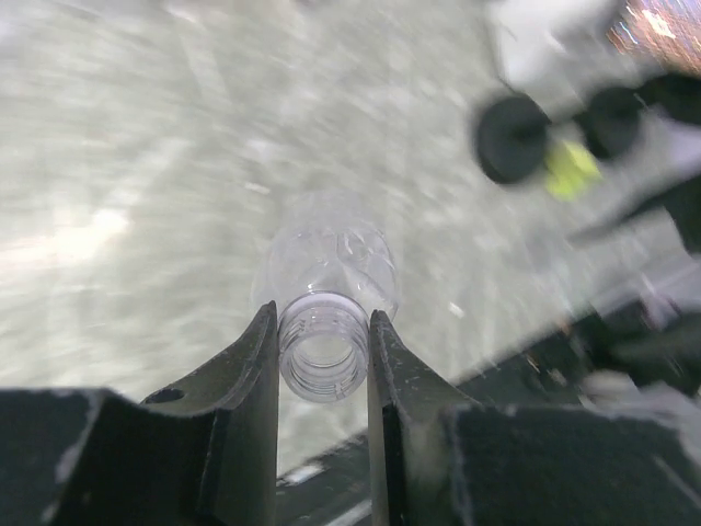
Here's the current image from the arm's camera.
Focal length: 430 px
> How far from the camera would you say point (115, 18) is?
Estimated at 346 millimeters.
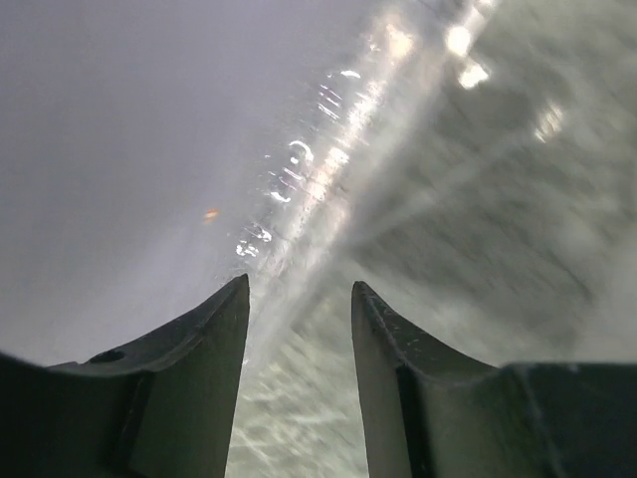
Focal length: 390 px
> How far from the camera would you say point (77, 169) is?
Estimated at 227 millimeters.
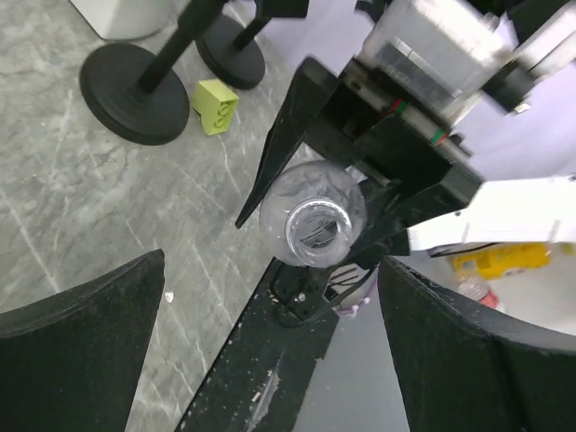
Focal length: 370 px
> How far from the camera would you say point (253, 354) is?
Estimated at 372 millimeters.
